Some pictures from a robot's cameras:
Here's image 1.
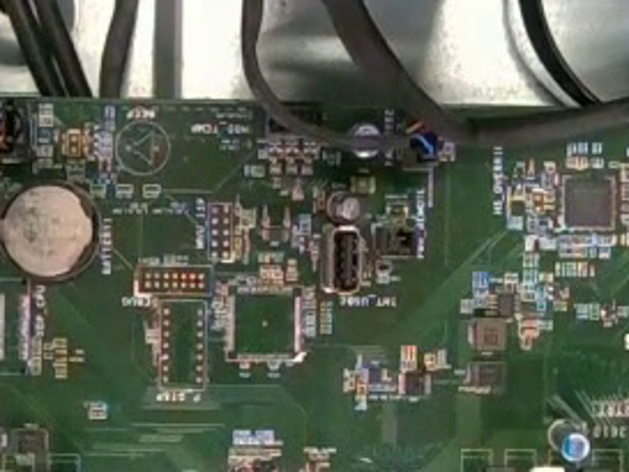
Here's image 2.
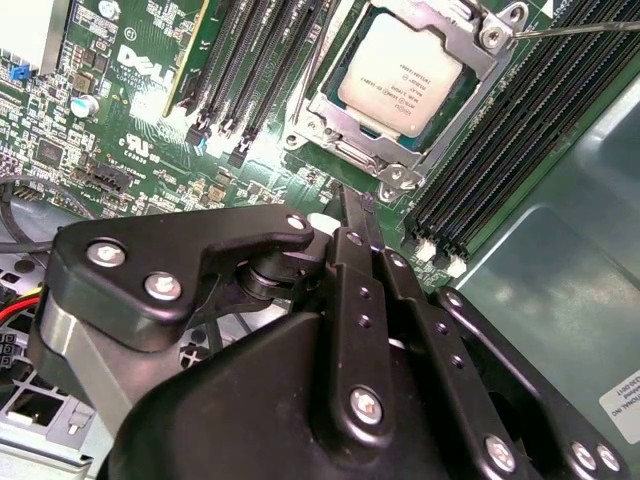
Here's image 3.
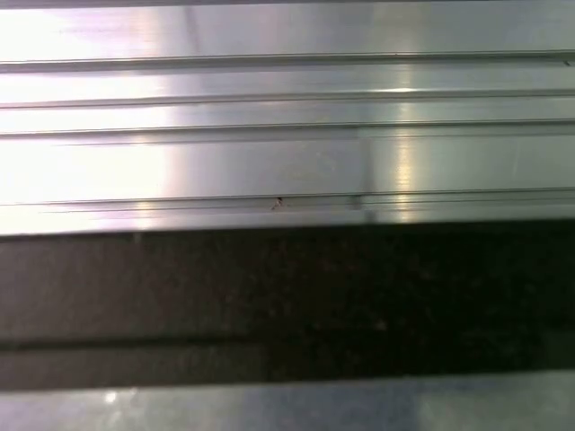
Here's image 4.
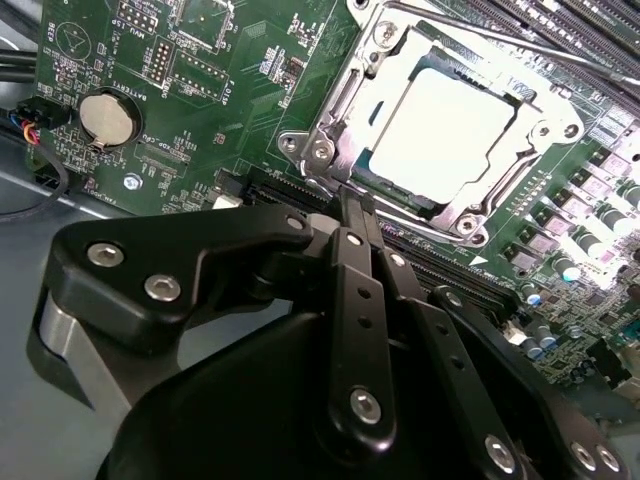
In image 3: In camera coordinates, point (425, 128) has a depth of 19.4 centimeters.
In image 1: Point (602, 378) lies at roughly 21.5 centimeters from the camera.
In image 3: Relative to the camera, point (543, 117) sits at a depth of 19.4 centimeters.
